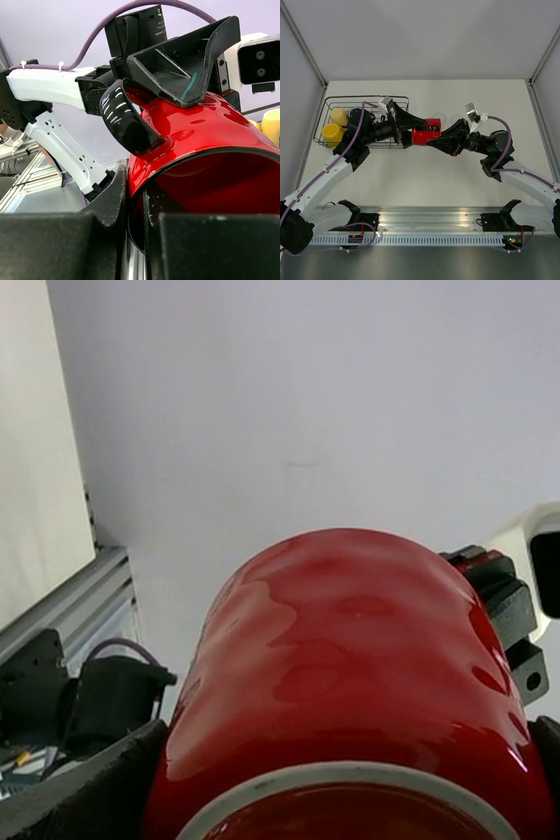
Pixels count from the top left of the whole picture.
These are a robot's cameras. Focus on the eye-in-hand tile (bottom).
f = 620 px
Are my fingertips within 82 mm of the red mug at [352, 734]?
A) Yes
B) No
Answer:
A) Yes
